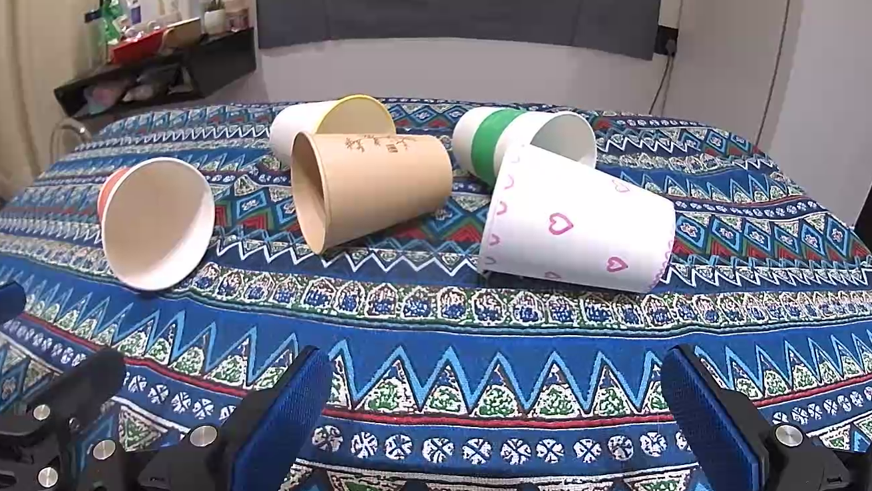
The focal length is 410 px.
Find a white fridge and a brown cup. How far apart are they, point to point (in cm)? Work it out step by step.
White fridge: pixel (797, 23), depth ≈ 53.8 cm
Brown cup: pixel (357, 186), depth ≈ 20.5 cm
Offset across the image ≈ 75.6 cm
Depth offset = 53.8 - 20.5 = 33.3 cm
Distance = sqrt(offset across the image^2 + depth offset^2) = sqrt(75.6^2 + 33.3^2) = 82.6 cm
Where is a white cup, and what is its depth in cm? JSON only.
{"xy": [157, 204], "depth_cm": 17.7}
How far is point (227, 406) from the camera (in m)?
0.136
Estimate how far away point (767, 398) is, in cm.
15.7
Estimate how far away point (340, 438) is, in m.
0.136
